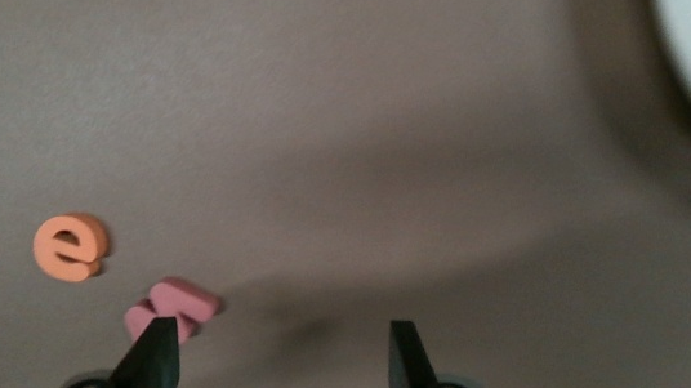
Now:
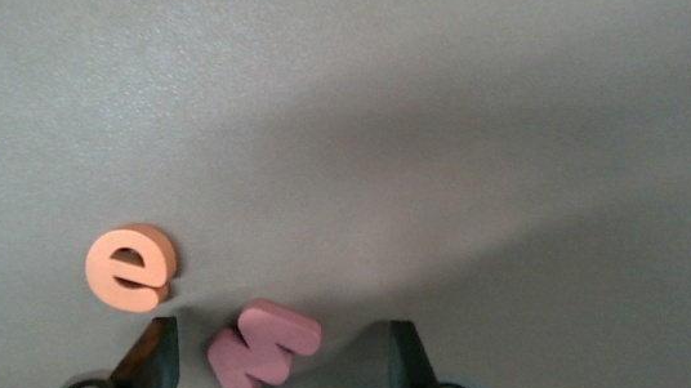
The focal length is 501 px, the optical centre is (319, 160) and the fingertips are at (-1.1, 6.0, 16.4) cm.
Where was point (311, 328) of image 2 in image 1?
[207, 300]
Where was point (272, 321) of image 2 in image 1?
[177, 294]
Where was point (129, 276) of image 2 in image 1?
[67, 253]
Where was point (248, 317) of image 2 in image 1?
[158, 290]
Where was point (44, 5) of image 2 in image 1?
[15, 41]
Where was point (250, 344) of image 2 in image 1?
[158, 311]
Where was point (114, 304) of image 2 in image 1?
[54, 275]
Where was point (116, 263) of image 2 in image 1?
[57, 242]
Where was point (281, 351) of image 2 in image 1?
[182, 317]
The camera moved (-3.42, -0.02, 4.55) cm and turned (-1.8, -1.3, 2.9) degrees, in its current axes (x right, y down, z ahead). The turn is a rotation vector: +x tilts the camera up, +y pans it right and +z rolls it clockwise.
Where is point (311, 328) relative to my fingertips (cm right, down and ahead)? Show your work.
Same point in image 1: (207, 300)
Lens distortion: small
With the camera's turn undone = (207, 300) rotated by (1.8, 1.3, -2.9) degrees = (226, 288)
Parallax in x = 226 − 311 = -85 px
Pixels from centre = 226 − 319 = -93 px
Depth = (focal length × move right − pixels from centre × move ahead) ÷ parallax = (501 × (-3.42) − (-93) × 4.55) ÷ (-85) = (-1713.42 − (-423.15)) ÷ (-85) = -1290.27 ÷ (-85) = 15.2 cm
Right of the camera = (x − centre x) × depth ÷ focal length = (311 − 319) × 15.2 ÷ 501 = -0.2 cm
Down from the camera = (y − centre y) × depth ÷ focal length = (328 − 160) × 15.2 ÷ 501 = 5.1 cm
Offset = (right, down, depth) − fingertips = (-0.2, 5.1, 15.2) − (-1.1, 6.0, 16.4) = (0.9, -0.9, -1.2) cm
Is that point where the fingertips would close? yes
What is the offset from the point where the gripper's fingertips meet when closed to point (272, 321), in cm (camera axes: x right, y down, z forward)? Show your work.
Same point in image 1: (177, 294)
Lens distortion: small
With the camera's turn undone = (177, 294) rotated by (1.8, 1.3, -2.9) degrees = (197, 283)
Parallax in x = 197 − 272 = -75 px
Pixels from centre = 197 − 319 = -122 px
Depth = (focal length × move right − pixels from centre × move ahead) ÷ parallax = (501 × (-3.42) − (-122) × 4.55) ÷ (-75) = (-1713.42 − (-555.1)) ÷ (-75) = -1158.32 ÷ (-75) = 15.4 cm
Right of the camera = (x − centre x) × depth ÷ focal length = (272 − 319) × 15.4 ÷ 501 = -1.4 cm
Down from the camera = (y − centre y) × depth ÷ focal length = (321 − 160) × 15.4 ÷ 501 = 4.9 cm
Offset = (right, down, depth) − fingertips = (-1.4, 4.9, 15.4) − (-1.1, 6.0, 16.4) = (-0.3, -1.1, -1.0) cm
Is that point where the fingertips would close? maybe
